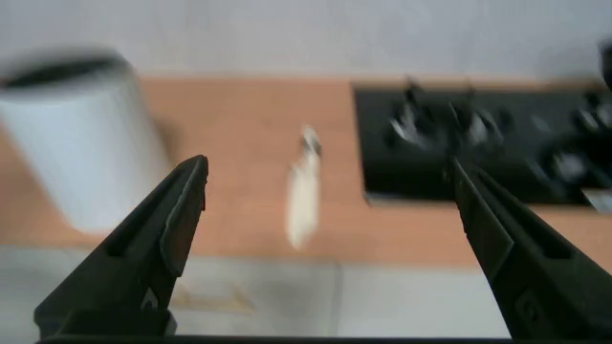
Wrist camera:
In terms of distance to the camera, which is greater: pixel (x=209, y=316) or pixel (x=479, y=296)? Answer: pixel (x=209, y=316)
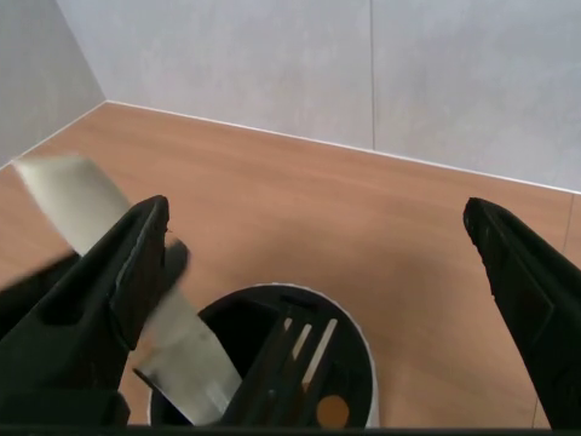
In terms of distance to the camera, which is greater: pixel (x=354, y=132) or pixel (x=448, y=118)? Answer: pixel (x=354, y=132)
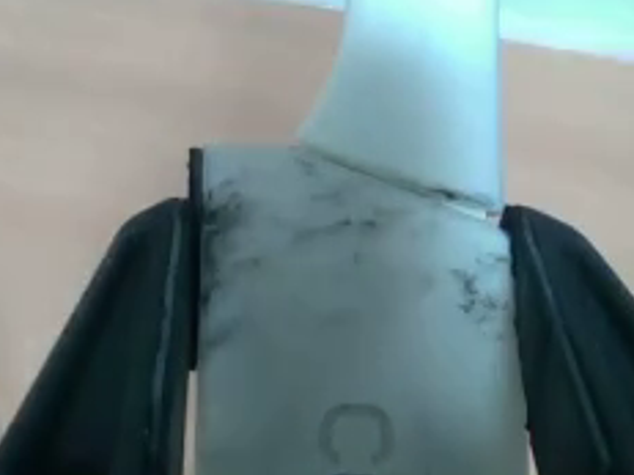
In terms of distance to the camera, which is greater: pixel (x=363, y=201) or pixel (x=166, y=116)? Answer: pixel (x=166, y=116)
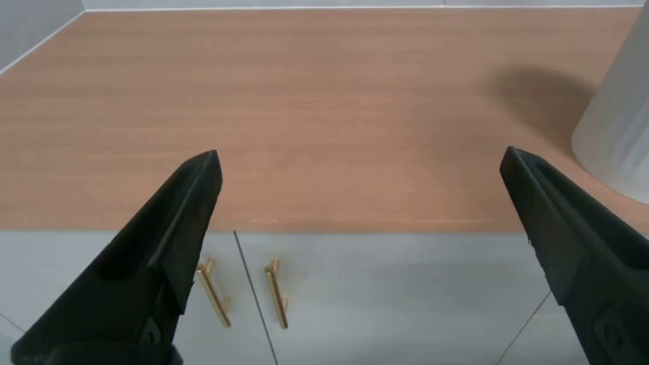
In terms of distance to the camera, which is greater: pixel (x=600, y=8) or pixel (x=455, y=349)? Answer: pixel (x=600, y=8)
